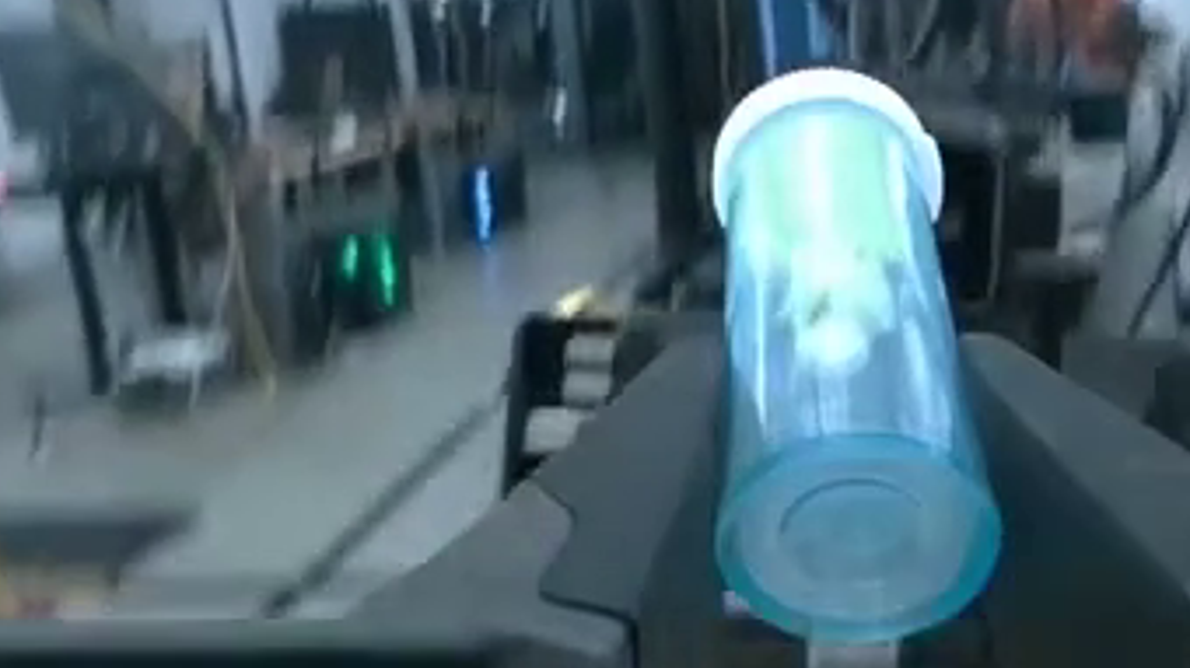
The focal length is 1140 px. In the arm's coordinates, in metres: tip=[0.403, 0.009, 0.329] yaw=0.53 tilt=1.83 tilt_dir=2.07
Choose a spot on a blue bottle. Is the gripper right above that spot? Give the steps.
Blue bottle: at (838, 396)
Going straight down, the gripper lands at: (848, 393)
Gap right in the image ~ -0.003 m
Gap up in the image ~ -0.023 m
Image right, in the arm's axes = (cos(yaw), sin(yaw)) = (cos(0.53), sin(0.53)) = (0.863, 0.506)
Image up, in the arm's axes = (-sin(yaw), cos(yaw)) = (-0.506, 0.863)
Move = gap right * image right + gap up * image up = -0.003 * (0.863, 0.506) + (-0.023) * (-0.506, 0.863) = (0.009, -0.021) m
Target = tip + move = (0.403, 0.009) + (0.009, -0.021) = (0.412, -0.012) m
Distance to move = sqrt(0.009**2 + (-0.021)**2) = 0.023 m
Lined up (within 0.02 m)? 0.023 >= 0.02, so no
